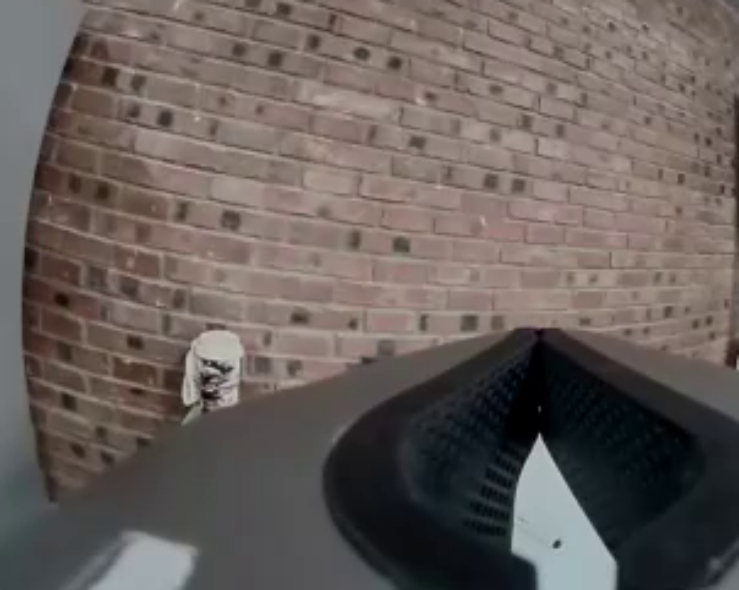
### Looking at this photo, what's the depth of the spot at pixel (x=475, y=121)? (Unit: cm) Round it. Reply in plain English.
The distance from the camera to the spot at pixel (x=475, y=121) is 78 cm.

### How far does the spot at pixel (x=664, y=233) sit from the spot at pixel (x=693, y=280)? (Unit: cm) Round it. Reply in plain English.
From the spot at pixel (x=693, y=280) to the spot at pixel (x=664, y=233) it is 24 cm.

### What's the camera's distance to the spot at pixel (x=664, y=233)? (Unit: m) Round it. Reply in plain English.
The depth of the spot at pixel (x=664, y=233) is 0.91 m.

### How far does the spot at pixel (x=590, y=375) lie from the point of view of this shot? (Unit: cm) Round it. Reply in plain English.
The spot at pixel (x=590, y=375) has a depth from the camera of 8 cm.

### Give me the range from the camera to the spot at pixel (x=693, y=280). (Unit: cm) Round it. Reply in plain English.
The range from the camera to the spot at pixel (x=693, y=280) is 96 cm.

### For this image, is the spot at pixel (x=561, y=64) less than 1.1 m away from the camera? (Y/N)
Y

